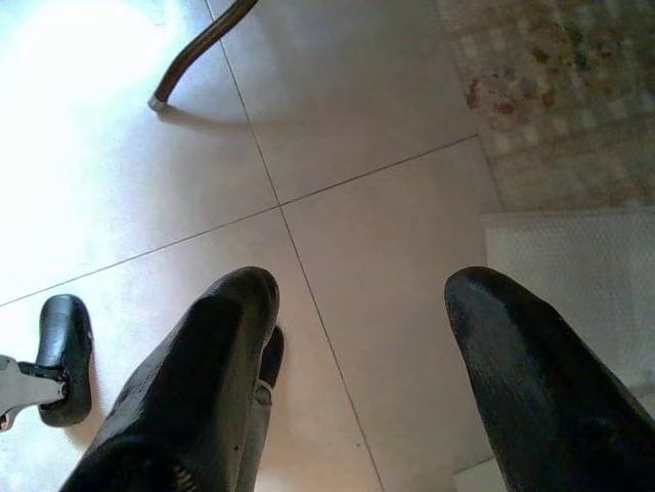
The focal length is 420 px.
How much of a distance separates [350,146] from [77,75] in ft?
1.512

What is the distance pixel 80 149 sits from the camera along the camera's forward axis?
0.659 m

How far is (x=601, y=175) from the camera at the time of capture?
706 mm

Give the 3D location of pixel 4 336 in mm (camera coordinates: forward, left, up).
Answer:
(636, 501, -145)

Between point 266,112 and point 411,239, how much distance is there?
31.6 centimetres

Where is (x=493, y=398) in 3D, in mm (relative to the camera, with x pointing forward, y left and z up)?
(77, -32, -29)

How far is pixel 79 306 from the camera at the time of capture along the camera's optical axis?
637 mm

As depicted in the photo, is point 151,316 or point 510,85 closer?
point 151,316

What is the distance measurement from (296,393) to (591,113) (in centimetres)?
69.6

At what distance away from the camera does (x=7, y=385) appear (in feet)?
1.606

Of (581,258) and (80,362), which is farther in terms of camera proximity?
(581,258)

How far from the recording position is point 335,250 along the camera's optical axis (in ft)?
2.184

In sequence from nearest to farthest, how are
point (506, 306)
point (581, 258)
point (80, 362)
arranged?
1. point (506, 306)
2. point (80, 362)
3. point (581, 258)

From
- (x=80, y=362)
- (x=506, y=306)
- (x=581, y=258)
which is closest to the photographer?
(x=506, y=306)

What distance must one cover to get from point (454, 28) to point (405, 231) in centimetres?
37.1

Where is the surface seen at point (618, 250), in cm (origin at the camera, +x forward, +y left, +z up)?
(68.7, -49.3, -1.3)

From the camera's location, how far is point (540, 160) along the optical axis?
70.3 centimetres

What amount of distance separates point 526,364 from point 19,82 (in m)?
0.848

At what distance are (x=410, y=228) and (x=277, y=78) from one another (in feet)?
1.079

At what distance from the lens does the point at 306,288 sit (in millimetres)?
661

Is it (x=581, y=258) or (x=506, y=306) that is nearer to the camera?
(x=506, y=306)

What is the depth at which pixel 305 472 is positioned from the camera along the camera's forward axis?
653mm

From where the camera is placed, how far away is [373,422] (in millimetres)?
658
